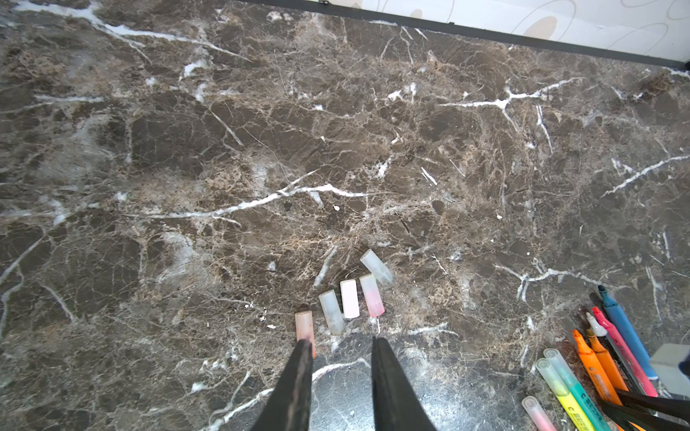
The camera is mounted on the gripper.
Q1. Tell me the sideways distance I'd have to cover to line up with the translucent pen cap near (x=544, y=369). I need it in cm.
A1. right by 22.7 cm

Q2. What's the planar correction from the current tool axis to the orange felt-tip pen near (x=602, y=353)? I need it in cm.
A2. right by 31.3 cm / down by 18.2 cm

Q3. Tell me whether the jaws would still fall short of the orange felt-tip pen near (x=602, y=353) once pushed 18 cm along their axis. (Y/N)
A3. N

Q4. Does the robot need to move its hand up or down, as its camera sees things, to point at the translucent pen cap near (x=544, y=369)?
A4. down

